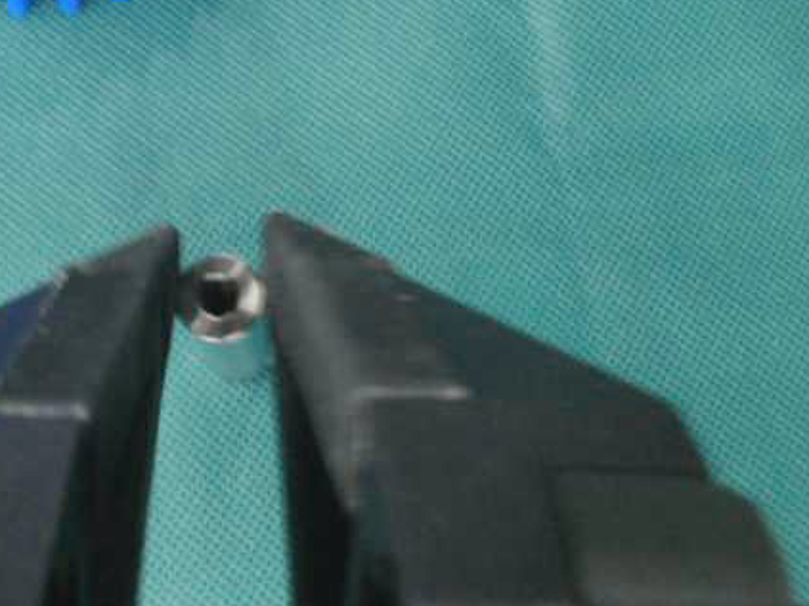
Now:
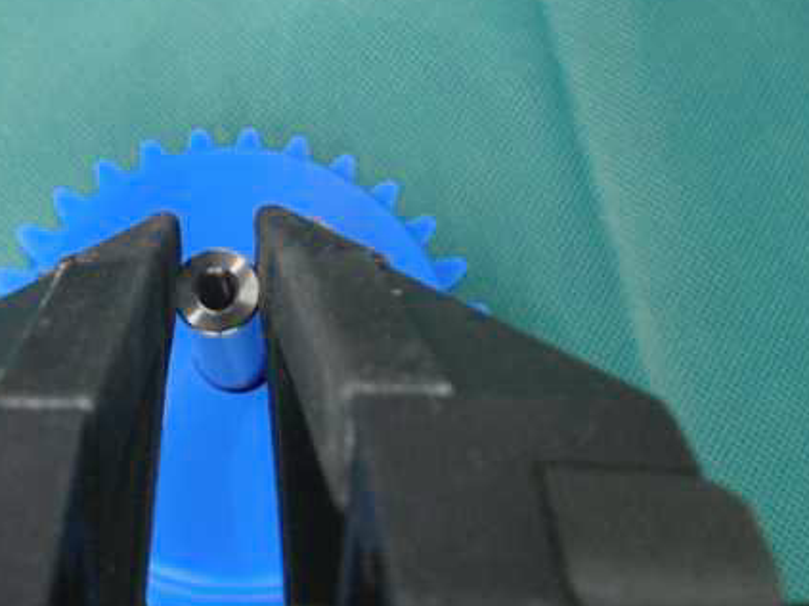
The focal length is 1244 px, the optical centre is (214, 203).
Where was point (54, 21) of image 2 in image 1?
out of view
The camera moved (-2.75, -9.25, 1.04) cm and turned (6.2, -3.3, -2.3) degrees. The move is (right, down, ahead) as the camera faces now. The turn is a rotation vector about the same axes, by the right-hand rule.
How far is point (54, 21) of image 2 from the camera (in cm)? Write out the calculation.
Same point in image 1: out of view, so can't triangulate
Depth ≈ 22.0 cm
